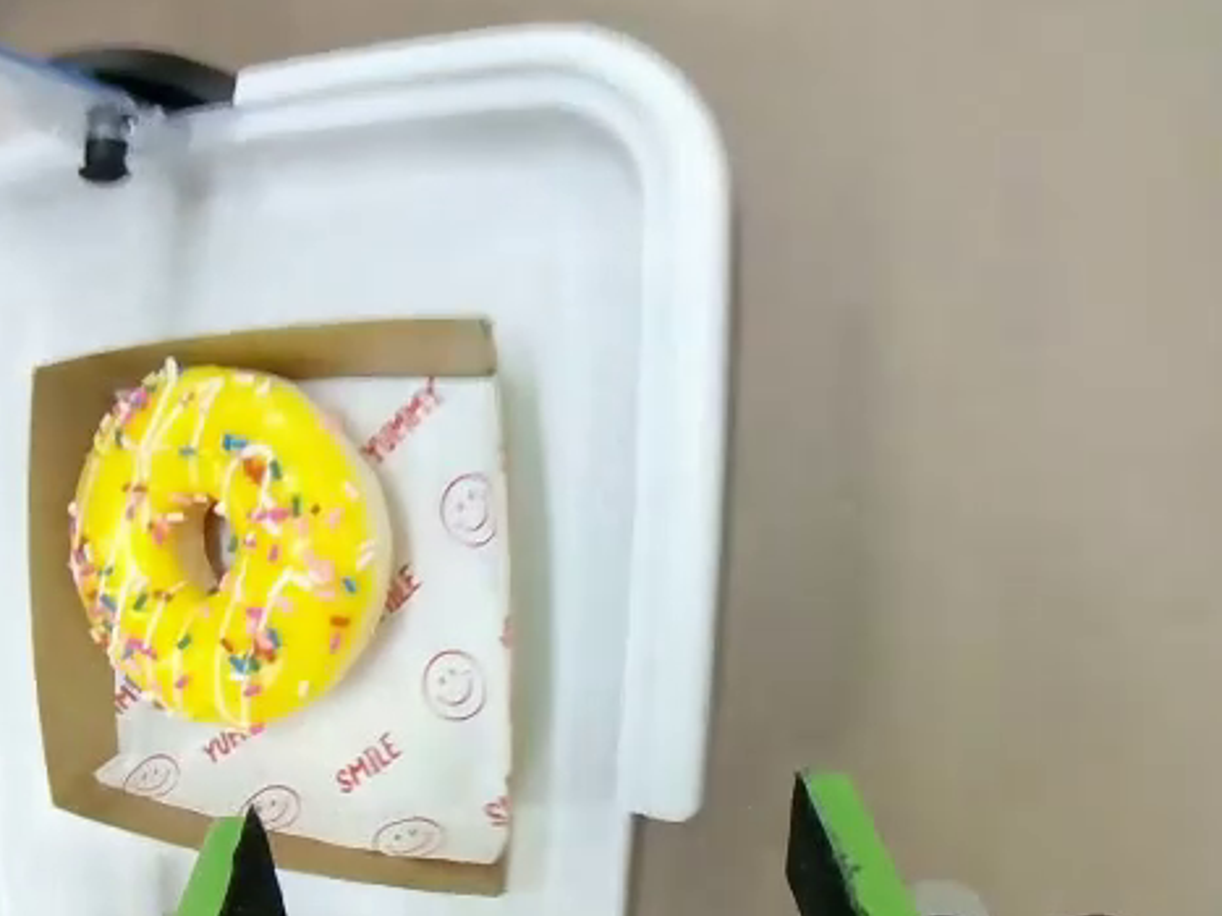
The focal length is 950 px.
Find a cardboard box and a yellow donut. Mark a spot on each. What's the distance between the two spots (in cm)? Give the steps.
Cardboard box: at (74, 393), depth ~ 24.9 cm
Yellow donut: at (231, 650), depth ~ 21.9 cm
Difference across the image ~ 8.8 cm
Depth difference = 24.9 - 21.9 = 3.0 cm
Straight-line distance = sqrt(difference across the image**2 + depth difference**2) = sqrt(8.8**2 + 3.0**2) = 9.3 cm
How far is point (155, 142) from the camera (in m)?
0.230
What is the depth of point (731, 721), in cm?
21.8
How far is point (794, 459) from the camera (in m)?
0.211
